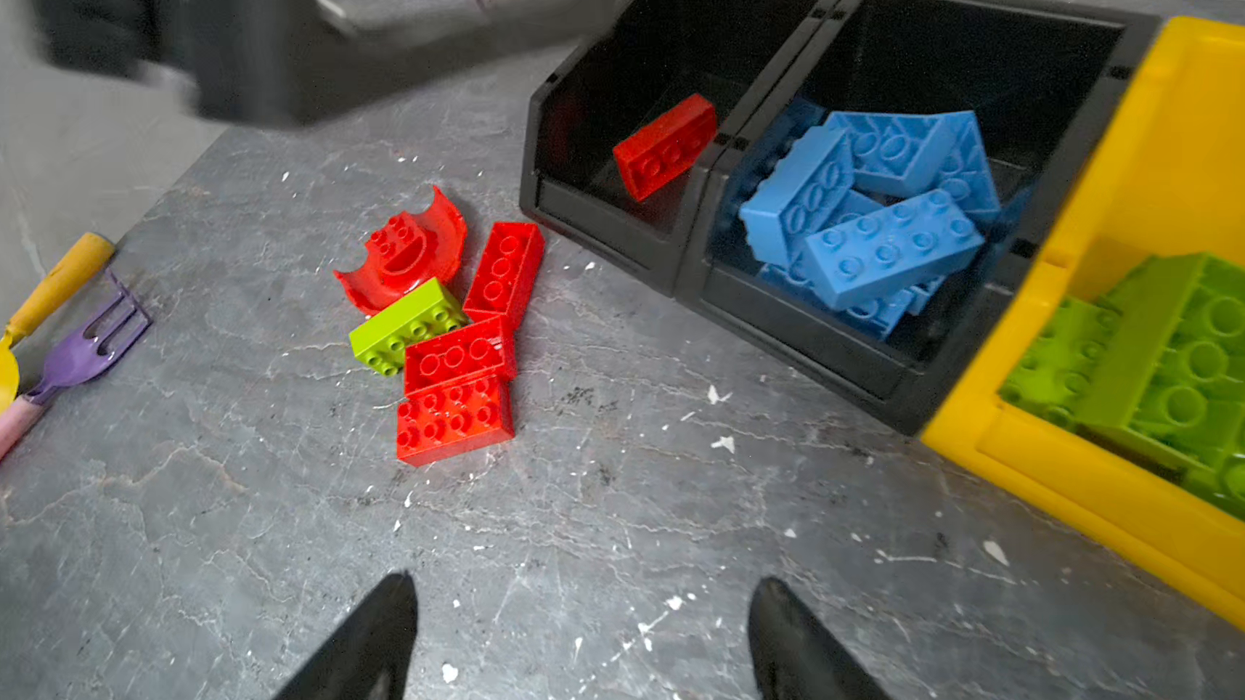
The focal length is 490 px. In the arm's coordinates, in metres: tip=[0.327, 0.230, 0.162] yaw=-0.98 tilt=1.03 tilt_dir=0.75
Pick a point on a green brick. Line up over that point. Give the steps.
Green brick: pixel (427, 314)
Going straight down, the gripper lands at: (664, 615)
Error right in the picture ≈ -0.128 m
Error up in the picture ≈ 0.151 m
Picture right, in the arm's axes = (cos(yaw), sin(yaw)) = (cos(-0.98), sin(-0.98)) = (0.557, -0.830)
Picture up, in the arm's axes = (-sin(yaw), cos(yaw)) = (0.830, 0.557)
Move = error right × picture right + error up × picture up = -0.128 × (0.557, -0.830) + 0.151 × (0.830, 0.557) = (0.054, 0.190) m
Goal = tip + move = (0.327, 0.230) + (0.054, 0.190) = (0.381, 0.420) m
Length of the move = √(0.054² + 0.190²) = 0.198 m
Lined up already (within 0.02 m)? 0.198 ≥ 0.02, so no
